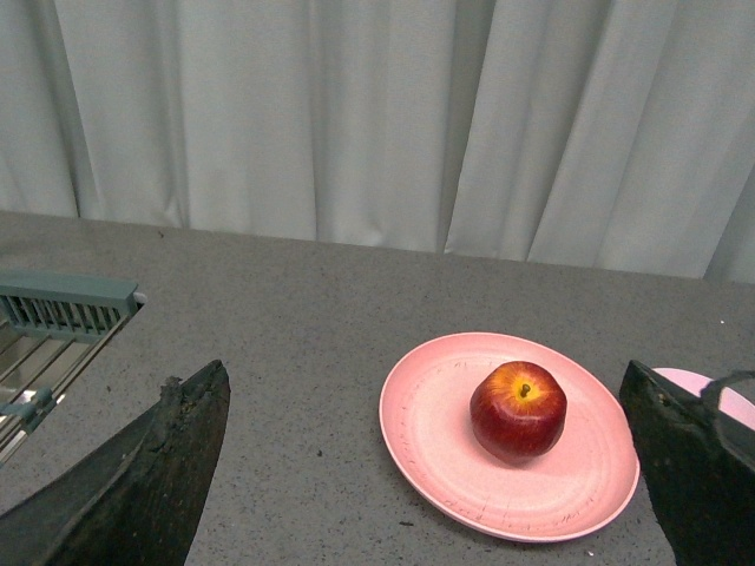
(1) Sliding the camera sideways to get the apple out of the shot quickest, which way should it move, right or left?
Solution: Left
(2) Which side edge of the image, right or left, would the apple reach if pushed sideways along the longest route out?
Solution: Left
